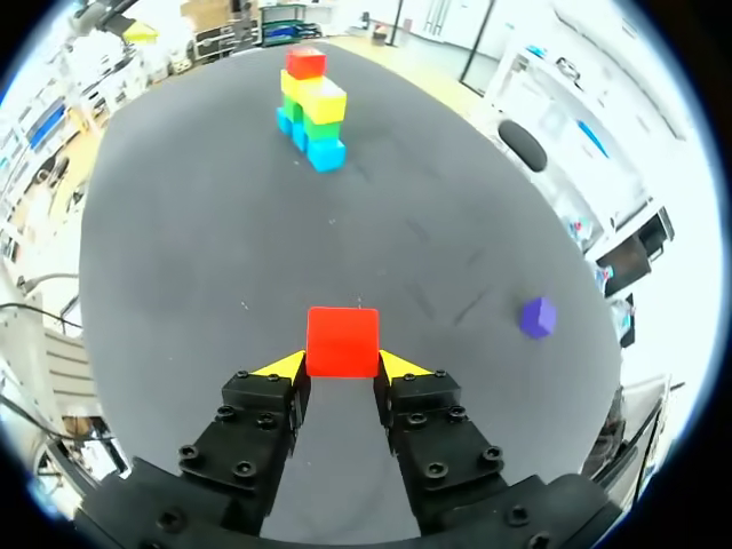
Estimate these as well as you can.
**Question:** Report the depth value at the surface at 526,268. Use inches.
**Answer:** 9.3

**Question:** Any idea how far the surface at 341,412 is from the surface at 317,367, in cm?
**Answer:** 9.5

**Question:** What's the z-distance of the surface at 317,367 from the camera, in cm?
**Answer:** 9.1

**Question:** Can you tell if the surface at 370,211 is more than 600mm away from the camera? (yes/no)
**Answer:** No.

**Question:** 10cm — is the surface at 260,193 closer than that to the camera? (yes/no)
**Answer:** No.

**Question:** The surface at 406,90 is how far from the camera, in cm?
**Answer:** 38.1

